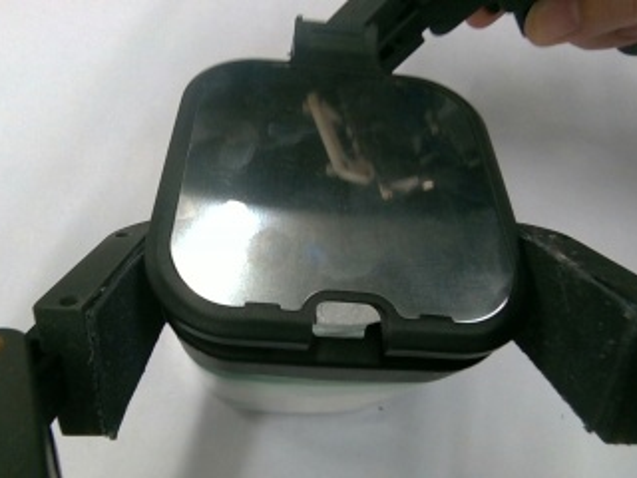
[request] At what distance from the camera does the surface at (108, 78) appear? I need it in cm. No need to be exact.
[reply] Roughly 22 cm
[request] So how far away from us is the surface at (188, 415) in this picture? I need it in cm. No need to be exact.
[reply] Roughly 15 cm
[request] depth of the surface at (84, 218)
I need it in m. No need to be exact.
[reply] Roughly 0.18 m
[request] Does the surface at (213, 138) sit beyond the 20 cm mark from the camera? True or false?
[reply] False
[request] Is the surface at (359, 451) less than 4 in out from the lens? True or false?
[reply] False
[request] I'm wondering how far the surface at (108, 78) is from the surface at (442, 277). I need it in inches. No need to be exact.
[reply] Roughly 8 in
